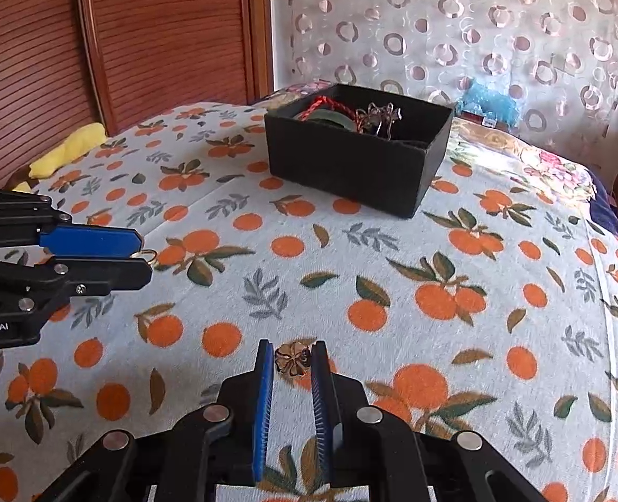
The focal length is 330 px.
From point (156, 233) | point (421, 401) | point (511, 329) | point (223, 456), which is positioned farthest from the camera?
point (156, 233)

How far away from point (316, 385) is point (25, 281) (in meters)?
0.119

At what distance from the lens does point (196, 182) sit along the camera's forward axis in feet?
0.900

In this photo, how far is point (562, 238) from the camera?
0.222m

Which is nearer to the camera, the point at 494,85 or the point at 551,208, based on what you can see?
the point at 551,208

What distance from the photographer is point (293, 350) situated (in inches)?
6.08

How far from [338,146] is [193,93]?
3.504ft

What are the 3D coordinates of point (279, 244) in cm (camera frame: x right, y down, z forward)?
(-1.9, -0.4, 21.2)

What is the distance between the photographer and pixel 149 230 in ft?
0.741

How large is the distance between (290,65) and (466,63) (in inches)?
48.27

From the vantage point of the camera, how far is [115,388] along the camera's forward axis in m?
0.133

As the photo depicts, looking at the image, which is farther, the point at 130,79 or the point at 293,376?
the point at 130,79

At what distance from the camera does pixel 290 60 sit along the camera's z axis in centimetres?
207.8

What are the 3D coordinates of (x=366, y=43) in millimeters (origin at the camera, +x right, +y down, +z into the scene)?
(384, -1344, 1772)

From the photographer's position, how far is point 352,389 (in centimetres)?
9.1

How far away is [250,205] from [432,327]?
157 millimetres

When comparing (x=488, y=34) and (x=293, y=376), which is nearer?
(x=293, y=376)

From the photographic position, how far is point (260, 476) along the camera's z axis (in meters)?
0.064

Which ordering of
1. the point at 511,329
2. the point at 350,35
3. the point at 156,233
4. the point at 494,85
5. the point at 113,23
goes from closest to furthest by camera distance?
the point at 511,329 → the point at 156,233 → the point at 113,23 → the point at 494,85 → the point at 350,35

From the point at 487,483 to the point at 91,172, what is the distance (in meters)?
0.419

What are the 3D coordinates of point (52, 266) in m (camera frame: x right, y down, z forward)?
(-0.110, 0.005, 0.109)

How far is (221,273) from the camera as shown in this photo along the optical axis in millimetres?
193

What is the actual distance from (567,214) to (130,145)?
50.3 centimetres
